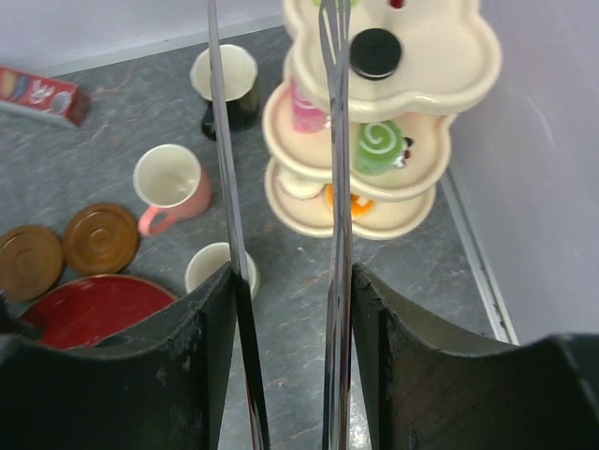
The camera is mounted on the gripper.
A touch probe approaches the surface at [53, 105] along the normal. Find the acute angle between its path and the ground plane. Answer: Approximately 86°
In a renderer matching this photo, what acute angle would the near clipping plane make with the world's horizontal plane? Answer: Approximately 13°
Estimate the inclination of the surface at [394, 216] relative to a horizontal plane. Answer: Approximately 3°
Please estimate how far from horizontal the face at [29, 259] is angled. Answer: Approximately 2°
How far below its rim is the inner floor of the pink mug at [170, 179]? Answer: Approximately 102 millimetres
